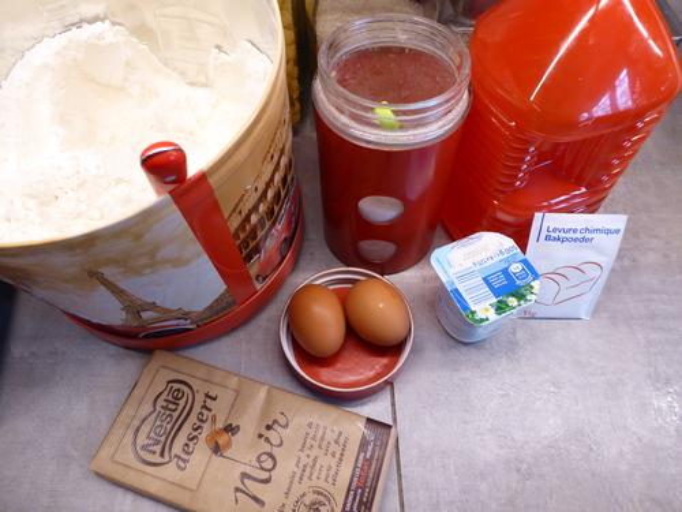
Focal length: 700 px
- How far does the glass jar near (386,134) extend at its longest?
A. 12.6 cm B. 18.7 cm
- B. 18.7 cm
- Determine whether the glass jar near (386,134) is narrower than 7 cm.
A. No B. Yes
- A. No
- Would you mind estimating how wide the brown egg near (317,320) is?
A. 2.6 cm B. 4.0 cm C. 1.7 cm D. 1.1 cm
- B. 4.0 cm
